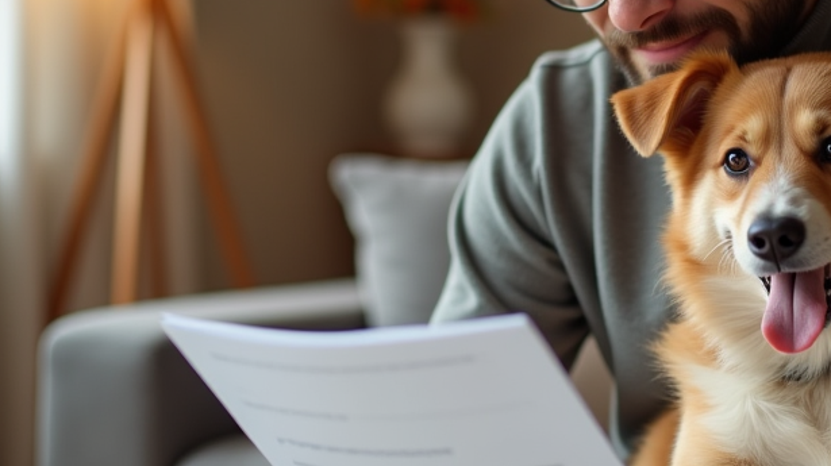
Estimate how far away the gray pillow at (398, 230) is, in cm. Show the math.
Edge pixels: (391, 156), (391, 326)
Real size ≈ 32.1 cm
Size in pixels = 326 - 156 = 170 px
Focal length ≈ 1360 px
Distance from the camera = focal length × real size / size in pixels = 1360 × 32.1 / 170 = 256.8 cm
